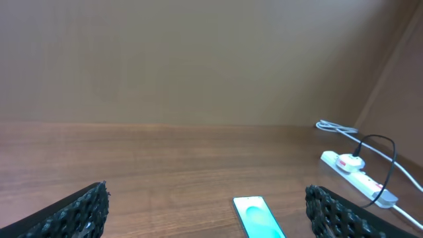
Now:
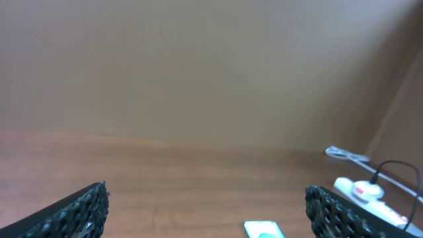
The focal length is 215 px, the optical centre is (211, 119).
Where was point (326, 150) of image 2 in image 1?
[316, 124]
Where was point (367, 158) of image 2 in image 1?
[355, 130]
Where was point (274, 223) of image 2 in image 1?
[261, 198]
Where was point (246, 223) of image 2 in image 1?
[235, 198]
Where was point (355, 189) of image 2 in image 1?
[339, 161]
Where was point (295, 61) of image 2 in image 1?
[285, 37]
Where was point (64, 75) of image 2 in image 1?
[51, 64]
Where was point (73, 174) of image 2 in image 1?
[71, 162]
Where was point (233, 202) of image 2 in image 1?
[224, 180]
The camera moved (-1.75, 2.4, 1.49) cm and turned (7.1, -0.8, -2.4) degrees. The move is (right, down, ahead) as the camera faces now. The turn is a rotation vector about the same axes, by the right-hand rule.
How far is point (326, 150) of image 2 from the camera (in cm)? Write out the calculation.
In image 1: (316, 124)
Lens distortion: small
Without the rotation = (316, 124) rotated by (-7.1, 0.8, 2.4) degrees = (320, 156)
Shift in x = 320 − 326 = -6 px, too small to triangulate
Depth ≈ 89.7 cm
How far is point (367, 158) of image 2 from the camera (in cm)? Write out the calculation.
In image 1: (355, 130)
Lens distortion: small
Without the rotation = (355, 130) rotated by (-7.1, 0.8, 2.4) degrees = (361, 164)
Shift in x = 361 − 367 = -6 px, too small to triangulate
Depth ≈ 92.7 cm
